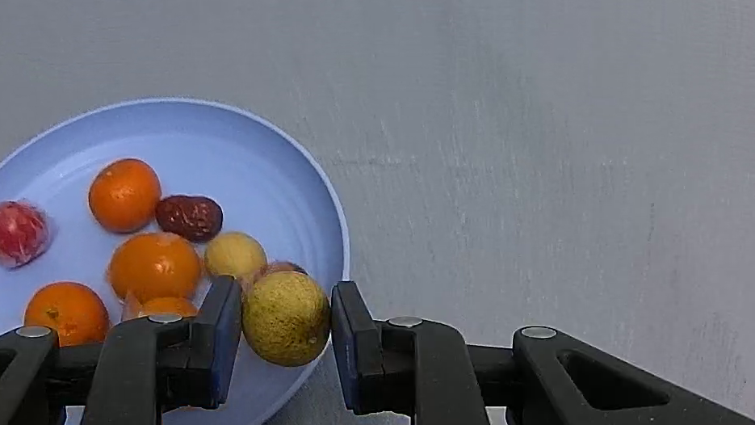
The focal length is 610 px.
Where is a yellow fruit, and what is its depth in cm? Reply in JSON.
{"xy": [285, 309], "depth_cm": 13.7}
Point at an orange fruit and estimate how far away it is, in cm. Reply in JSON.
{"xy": [123, 195], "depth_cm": 28.0}
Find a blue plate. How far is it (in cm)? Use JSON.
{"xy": [218, 152], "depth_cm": 31.4}
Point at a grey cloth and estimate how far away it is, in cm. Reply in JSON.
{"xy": [698, 181], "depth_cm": 27.8}
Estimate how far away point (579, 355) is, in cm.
8.2
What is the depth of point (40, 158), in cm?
31.2
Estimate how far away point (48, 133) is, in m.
0.31
